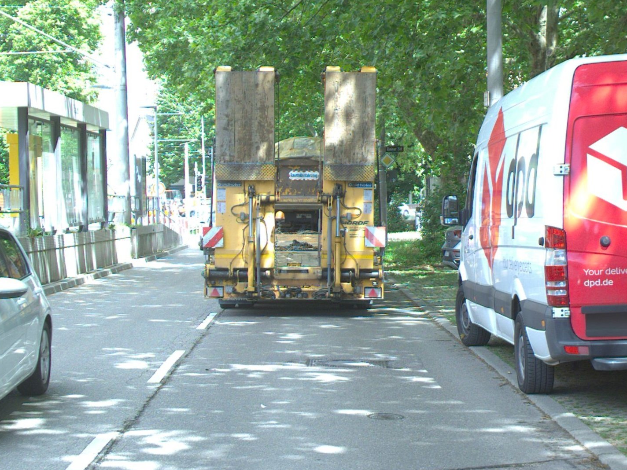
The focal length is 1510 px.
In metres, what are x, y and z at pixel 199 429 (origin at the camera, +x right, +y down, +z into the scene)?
(-0.80, 1.36, 10.58)

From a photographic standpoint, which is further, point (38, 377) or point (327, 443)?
point (38, 377)

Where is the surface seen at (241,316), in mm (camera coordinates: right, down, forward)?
(-1031, 1155, 21428)

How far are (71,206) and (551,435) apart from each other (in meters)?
21.1

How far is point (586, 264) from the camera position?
10.7m

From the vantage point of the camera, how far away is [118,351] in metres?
16.2

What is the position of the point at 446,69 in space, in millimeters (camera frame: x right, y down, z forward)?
(2052, -2540, 23267)

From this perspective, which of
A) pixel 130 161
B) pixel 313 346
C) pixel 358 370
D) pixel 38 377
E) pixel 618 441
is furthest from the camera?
pixel 130 161

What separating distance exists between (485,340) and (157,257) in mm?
26729

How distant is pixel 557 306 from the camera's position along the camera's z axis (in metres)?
10.9

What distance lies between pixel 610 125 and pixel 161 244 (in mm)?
36211

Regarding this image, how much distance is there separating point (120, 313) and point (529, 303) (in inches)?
412

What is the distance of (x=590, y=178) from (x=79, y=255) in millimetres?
20778

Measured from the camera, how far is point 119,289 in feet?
92.8

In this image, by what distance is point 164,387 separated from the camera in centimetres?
1314

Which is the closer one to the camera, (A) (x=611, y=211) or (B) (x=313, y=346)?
(A) (x=611, y=211)

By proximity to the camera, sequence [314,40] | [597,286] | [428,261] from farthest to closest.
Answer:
[428,261] > [314,40] > [597,286]

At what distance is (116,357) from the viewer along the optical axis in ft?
51.4

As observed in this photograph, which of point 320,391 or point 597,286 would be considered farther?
point 320,391

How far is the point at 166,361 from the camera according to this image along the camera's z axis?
15164 millimetres

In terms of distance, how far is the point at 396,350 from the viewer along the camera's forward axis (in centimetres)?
1654

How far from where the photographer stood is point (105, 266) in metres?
34.3

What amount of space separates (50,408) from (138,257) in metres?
28.8
